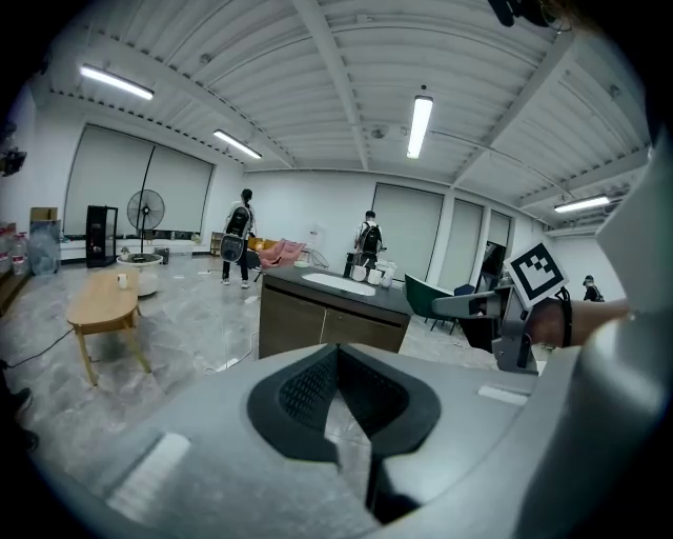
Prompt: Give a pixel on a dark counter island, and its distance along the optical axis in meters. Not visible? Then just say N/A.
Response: (x=326, y=315), 0.76 m

